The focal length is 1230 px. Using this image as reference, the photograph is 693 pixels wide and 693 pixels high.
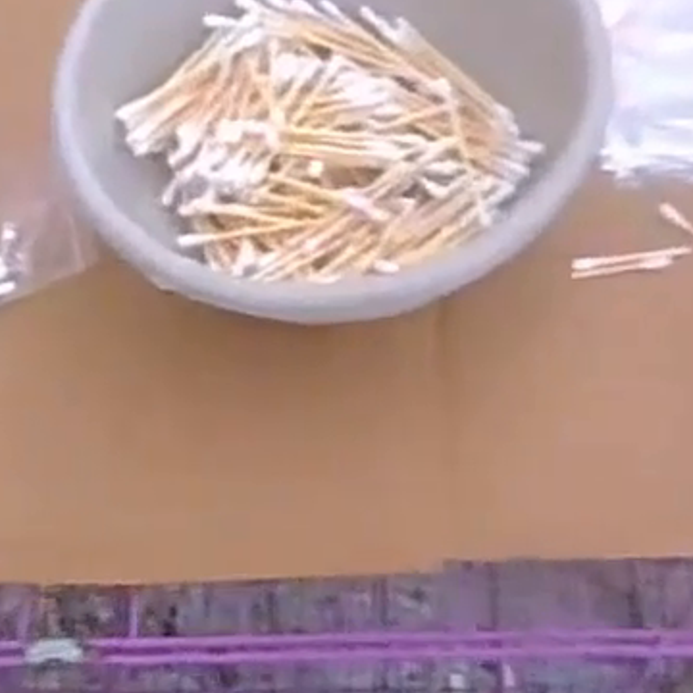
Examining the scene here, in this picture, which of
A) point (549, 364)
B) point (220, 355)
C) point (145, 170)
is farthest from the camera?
point (220, 355)

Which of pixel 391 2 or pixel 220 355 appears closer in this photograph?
pixel 391 2

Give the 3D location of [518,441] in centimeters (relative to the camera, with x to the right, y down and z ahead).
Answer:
(7.7, 4.3, 54.7)

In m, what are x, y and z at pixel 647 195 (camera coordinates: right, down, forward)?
(0.116, -0.058, 0.484)

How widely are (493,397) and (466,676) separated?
18.96 inches

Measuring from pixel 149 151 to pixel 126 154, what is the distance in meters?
0.010

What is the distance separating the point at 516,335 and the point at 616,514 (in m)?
0.088

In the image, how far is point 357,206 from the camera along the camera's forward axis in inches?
18.40

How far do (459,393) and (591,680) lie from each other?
482 mm

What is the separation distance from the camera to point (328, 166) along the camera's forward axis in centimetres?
47.7

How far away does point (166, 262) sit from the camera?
41.4 cm

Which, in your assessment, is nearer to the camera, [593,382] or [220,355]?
[593,382]

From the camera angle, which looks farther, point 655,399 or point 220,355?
point 220,355

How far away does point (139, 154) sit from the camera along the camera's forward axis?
473 mm

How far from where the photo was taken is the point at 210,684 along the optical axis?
95.4 cm

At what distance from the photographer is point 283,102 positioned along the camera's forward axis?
0.479 metres

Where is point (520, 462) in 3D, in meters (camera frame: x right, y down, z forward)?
(0.078, 0.052, 0.550)

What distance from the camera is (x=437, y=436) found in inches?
22.29

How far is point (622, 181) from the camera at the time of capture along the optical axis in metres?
0.485

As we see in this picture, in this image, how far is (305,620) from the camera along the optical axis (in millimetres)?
989

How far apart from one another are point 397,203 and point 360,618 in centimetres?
60.0

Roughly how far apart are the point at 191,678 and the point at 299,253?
1.922ft

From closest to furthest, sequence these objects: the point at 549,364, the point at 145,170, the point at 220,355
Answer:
the point at 145,170
the point at 549,364
the point at 220,355
